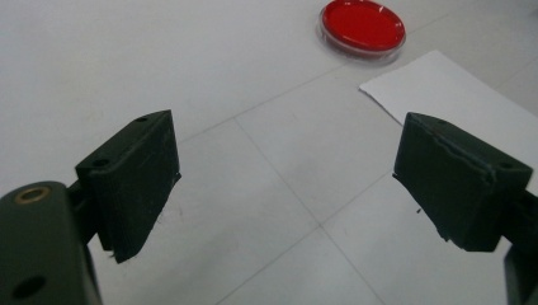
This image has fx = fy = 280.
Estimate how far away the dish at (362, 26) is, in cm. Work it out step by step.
Physical size: about 7.8 cm
Opposite edges: (321, 29), (404, 29)
Apparent size = 404 - 321 = 83 px
Distance from the camera = focal length * physical size / apparent size = 280 * 7.8 / 83 = 26.3 cm
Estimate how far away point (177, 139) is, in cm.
17.9
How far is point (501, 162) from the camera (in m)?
0.066
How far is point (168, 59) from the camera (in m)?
0.217
